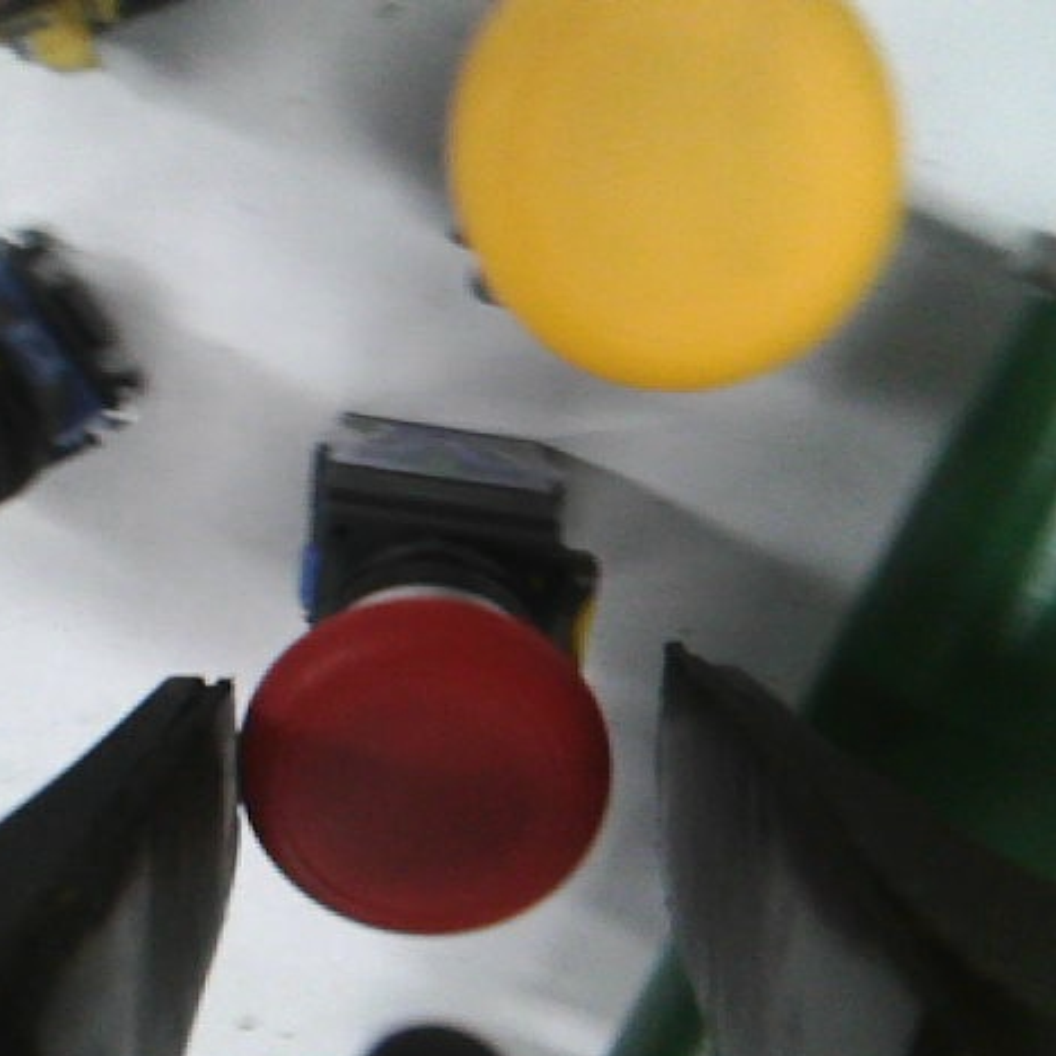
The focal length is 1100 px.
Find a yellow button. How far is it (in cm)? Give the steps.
Location: (678, 168)
Edge pixels: (454, 195), (899, 195)
Size in the image = 899 − 454 = 445 px
Actual size ≈ 3.8 cm
Depth = focal length × actual size ÷ size in the image = 1100 × 3.8 ÷ 445 = 9.4 cm
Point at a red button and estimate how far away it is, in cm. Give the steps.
Location: (427, 754)
Edge pixels: (242, 764), (608, 764)
Size in the image = 608 − 242 = 366 px
Actual size ≈ 3.8 cm
Depth = focal length × actual size ÷ size in the image = 1100 × 3.8 ÷ 366 = 11.4 cm
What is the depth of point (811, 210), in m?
0.094
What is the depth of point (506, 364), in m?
0.176
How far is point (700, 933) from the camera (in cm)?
11.0
